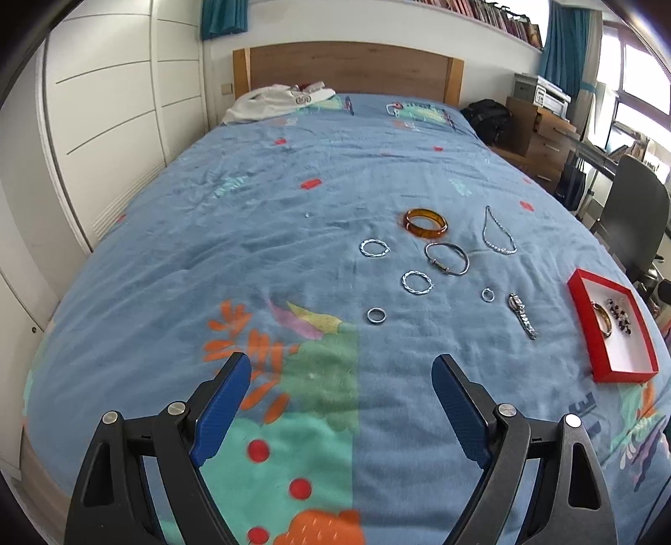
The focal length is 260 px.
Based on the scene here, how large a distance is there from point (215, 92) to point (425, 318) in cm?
203.5

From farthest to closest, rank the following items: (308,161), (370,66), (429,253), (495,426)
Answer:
(370,66), (308,161), (429,253), (495,426)

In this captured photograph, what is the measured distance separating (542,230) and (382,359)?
50.3 cm

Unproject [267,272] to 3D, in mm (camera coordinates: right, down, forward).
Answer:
(-93, -17, 320)

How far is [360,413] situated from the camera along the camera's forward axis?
0.214m

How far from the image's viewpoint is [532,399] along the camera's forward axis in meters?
0.207

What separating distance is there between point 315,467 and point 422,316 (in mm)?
198

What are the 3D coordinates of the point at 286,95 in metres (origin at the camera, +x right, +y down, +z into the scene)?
(-0.285, -0.996, 1.068)

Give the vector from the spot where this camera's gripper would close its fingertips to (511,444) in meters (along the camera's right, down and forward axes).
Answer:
(0.049, 0.011, -0.079)

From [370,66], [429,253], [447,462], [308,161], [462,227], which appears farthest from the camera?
[370,66]

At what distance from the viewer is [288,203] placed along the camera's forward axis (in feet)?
1.428

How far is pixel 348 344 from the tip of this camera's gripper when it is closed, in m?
0.132

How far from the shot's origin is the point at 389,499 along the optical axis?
157 millimetres

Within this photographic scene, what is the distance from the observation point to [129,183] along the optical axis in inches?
31.14

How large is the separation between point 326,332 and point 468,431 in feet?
0.682

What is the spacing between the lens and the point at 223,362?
240 millimetres

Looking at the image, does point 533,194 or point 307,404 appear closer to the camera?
point 307,404

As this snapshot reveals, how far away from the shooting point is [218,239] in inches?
14.32

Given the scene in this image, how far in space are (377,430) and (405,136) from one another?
3.182ft

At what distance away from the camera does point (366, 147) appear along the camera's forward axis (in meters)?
0.696

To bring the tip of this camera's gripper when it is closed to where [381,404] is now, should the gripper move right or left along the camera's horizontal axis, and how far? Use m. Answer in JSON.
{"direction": "right", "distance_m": 0.038}

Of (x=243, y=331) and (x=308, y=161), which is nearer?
(x=243, y=331)

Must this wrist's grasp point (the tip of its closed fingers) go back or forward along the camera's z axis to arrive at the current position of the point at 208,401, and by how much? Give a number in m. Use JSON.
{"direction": "back", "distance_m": 0.059}

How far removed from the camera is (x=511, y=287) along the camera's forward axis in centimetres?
31.6

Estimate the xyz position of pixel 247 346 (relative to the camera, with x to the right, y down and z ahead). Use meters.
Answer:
(-0.098, 0.065, 0.255)

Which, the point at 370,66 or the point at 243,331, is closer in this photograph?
the point at 243,331

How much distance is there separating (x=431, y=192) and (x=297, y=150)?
1.304 feet
